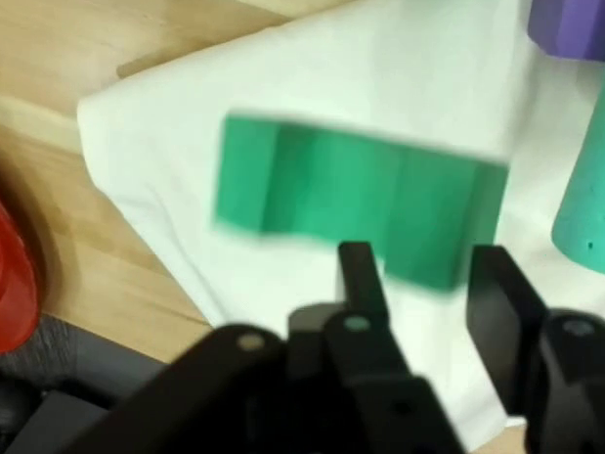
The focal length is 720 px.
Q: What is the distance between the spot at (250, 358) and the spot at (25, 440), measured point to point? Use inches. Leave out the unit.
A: 94.9
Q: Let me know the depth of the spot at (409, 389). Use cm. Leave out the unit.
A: 10.0
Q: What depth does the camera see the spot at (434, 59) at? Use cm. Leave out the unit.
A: 30.3
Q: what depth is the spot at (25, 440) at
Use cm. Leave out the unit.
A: 226.6
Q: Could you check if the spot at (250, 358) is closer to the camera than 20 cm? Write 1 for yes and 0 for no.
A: 1
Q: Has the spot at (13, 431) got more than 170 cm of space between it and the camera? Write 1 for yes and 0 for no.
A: 1
